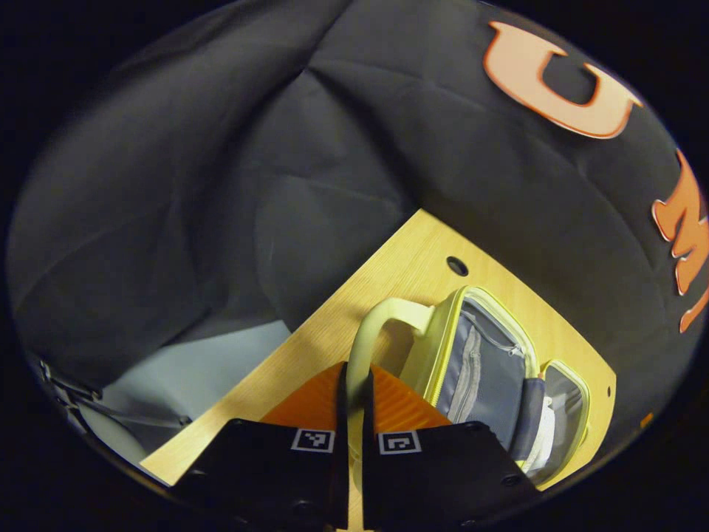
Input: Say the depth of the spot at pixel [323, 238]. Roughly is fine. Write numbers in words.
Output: Fifty-seven centimetres.
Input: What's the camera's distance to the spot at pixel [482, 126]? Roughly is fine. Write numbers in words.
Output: Twenty-nine centimetres.
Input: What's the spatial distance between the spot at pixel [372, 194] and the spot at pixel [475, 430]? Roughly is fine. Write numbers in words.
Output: Fifty-three centimetres.
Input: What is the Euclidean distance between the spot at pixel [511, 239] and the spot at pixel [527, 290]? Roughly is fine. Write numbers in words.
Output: Sixteen centimetres.
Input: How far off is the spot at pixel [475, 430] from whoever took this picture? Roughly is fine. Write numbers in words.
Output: Six centimetres.
